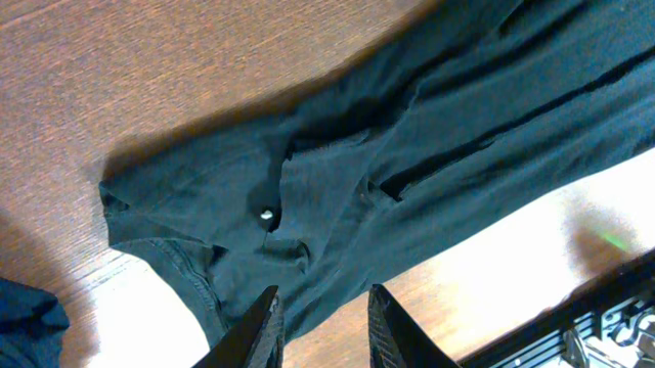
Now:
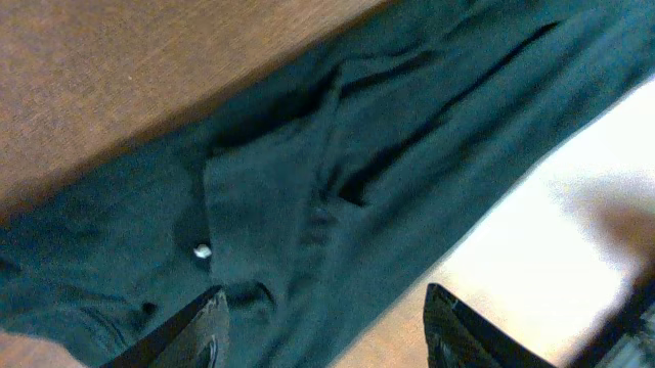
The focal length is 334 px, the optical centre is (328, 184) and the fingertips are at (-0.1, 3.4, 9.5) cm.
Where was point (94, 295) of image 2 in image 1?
[180, 235]
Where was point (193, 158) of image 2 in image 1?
[277, 144]
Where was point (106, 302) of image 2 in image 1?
[187, 240]
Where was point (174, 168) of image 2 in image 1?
[259, 149]
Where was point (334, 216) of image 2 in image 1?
[373, 203]
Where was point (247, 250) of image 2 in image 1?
[303, 221]
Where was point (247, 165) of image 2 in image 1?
[319, 158]
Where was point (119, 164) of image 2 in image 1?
[216, 139]
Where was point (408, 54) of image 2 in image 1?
[469, 66]
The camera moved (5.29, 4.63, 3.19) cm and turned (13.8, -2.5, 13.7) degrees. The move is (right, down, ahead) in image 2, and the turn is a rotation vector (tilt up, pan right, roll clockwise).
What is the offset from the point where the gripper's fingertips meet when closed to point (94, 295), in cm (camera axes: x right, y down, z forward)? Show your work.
Same point in image 1: (180, 235)
Lens distortion: small
With the camera's turn undone = (180, 235) rotated by (-13.8, 2.5, -13.7) degrees = (213, 355)
Disparity in x = 213 - 94 = 119 px
Pixels from centre = 213 - 328 = -115 px
Depth = (focal length · move right - pixels from centre · move ahead) / disparity = (334 · 5.29 - (-115) · 3.19) / 119 = (1766.86 - (-366.85)) / 119 = 2133.71 / 119 = 17.9 cm
Right of the camera ≈ -12.7 cm
Down from the camera ≈ 6.1 cm
Offset = (right, down, depth) - fingertips = (-12.7, 6.1, 17.9) - (-0.1, 3.4, 9.5) = (-12.6, 2.7, 8.4) cm
Between the fingers? no
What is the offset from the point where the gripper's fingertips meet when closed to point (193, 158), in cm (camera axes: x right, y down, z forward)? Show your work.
Same point in image 1: (277, 144)
Lens distortion: small
With the camera's turn undone = (277, 144) rotated by (-13.8, 2.5, -13.7) degrees = (293, 236)
Disparity in x = 293 - 193 = 100 px
Pixels from centre = 293 - 328 = -35 px
Depth = (focal length · move right - pixels from centre · move ahead) / disparity = (334 · 5.29 - (-35) · 3.19) / 100 = (1766.86 - (-111.65)) / 100 = 1878.51 / 100 = 18.8 cm
Right of the camera = (x - centre x) · depth / focal length = (193 - 328) · 18.8 / 334 = -7.6 cm
Down from the camera = (y - centre y) · depth / focal length = (158 - 184) · 18.8 / 334 = -1.5 cm
Offset = (right, down, depth) - fingertips = (-7.6, -1.5, 18.8) - (-0.1, 3.4, 9.5) = (-7.5, -4.9, 9.3) cm
Between the fingers? no
